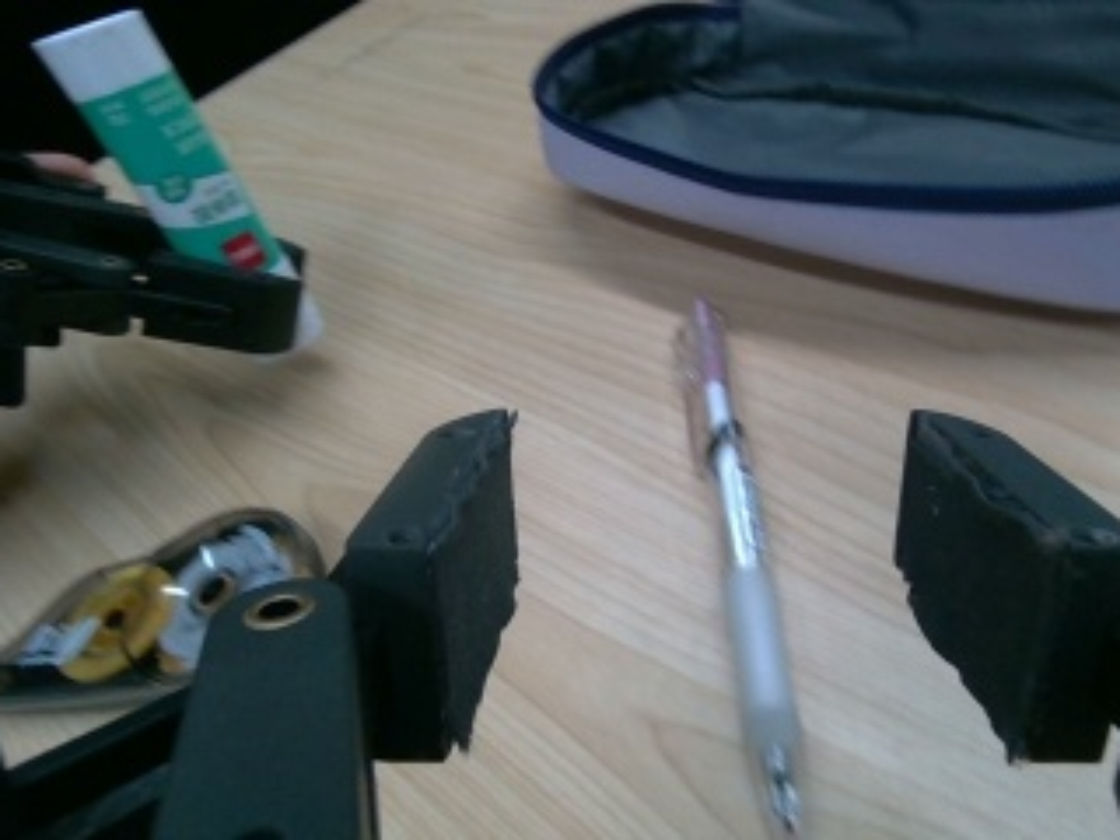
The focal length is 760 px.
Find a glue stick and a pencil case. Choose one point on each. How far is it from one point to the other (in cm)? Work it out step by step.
Glue stick: at (103, 57), depth ≈ 18.3 cm
Pencil case: at (1020, 148), depth ≈ 24.3 cm
Difference across the image ≈ 25.2 cm
Depth difference = 24.3 - 18.3 = 6.0 cm
Distance = √(difference across the image² + depth difference²) = √(25.2² + 6.0²) = 25.9 cm
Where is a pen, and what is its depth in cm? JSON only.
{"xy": [715, 439], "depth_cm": 19.3}
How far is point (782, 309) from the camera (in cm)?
23.2
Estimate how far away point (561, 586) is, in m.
0.185
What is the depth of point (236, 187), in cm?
21.2
